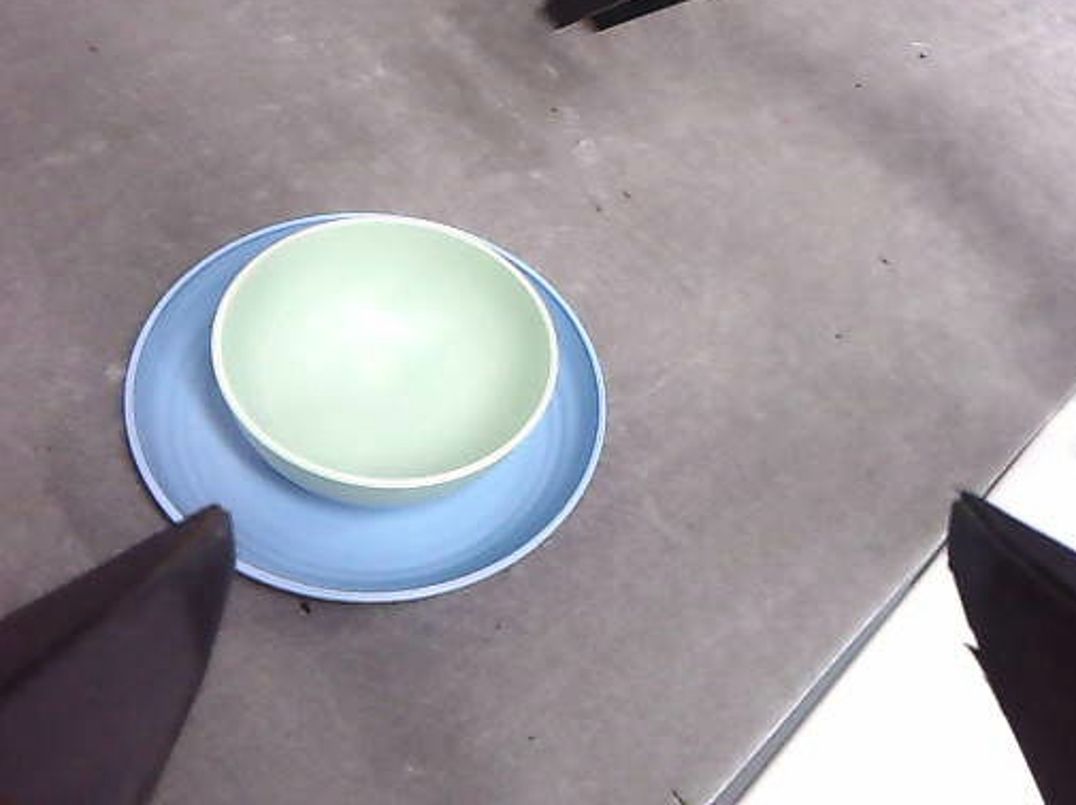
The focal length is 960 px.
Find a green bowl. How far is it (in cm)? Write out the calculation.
Position in the image: (382, 352)
Endpoints: (250, 440), (517, 268)
Span in the image = sqrt((517 - 250)**2 + (440 - 268)**2) = 318 px
Real span ~ 13.9 cm
Distance from the camera = focal length * real span / span in the image = 960 * 13.9 / 318 = 42.0 cm
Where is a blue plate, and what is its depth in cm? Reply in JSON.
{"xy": [316, 548], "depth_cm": 38.3}
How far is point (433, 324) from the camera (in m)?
0.458
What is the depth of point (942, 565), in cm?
46.0
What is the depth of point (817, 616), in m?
0.423
